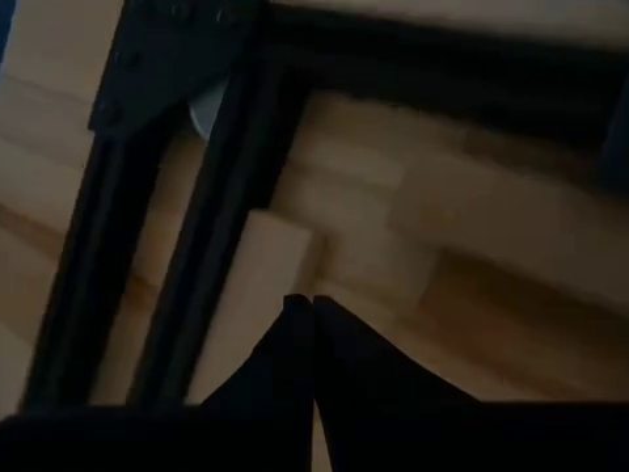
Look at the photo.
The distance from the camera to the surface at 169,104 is fourteen centimetres.
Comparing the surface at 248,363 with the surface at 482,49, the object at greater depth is the surface at 482,49.
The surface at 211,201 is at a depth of fourteen centimetres.
